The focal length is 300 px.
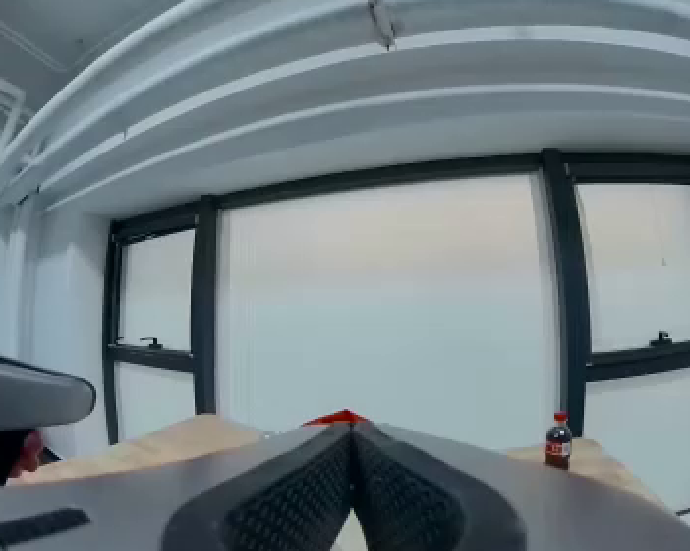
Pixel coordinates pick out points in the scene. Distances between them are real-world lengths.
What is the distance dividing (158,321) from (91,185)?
2.912 feet

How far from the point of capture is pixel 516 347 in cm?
108.3

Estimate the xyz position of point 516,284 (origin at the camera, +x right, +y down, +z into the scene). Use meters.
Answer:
(0.700, 0.036, 1.114)

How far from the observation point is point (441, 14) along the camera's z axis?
0.69 metres

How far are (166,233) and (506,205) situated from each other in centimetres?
184.4

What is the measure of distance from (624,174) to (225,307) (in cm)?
198.4

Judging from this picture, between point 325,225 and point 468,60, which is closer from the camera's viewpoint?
point 468,60

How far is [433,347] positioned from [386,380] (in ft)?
0.81

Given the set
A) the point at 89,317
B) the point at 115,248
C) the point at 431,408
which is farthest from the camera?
the point at 115,248

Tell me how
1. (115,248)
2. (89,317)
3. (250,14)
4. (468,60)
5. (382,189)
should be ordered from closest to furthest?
1. (250,14)
2. (468,60)
3. (382,189)
4. (89,317)
5. (115,248)

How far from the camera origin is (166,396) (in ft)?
5.01

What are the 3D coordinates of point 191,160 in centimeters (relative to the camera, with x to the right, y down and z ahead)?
(-70.0, -52.3, 122.5)

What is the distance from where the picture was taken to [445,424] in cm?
112.3

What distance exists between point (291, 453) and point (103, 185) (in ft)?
6.16

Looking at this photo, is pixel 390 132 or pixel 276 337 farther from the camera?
pixel 276 337

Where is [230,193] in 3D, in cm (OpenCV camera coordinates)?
(-61.2, -43.7, 151.2)

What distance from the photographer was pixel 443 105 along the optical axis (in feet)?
3.00

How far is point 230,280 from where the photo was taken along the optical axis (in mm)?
1509

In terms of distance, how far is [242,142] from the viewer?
45.32 inches

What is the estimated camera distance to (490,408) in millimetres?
1080

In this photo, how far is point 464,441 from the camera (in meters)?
1.09

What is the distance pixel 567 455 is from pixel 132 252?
236.6 centimetres

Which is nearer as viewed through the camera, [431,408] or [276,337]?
[431,408]
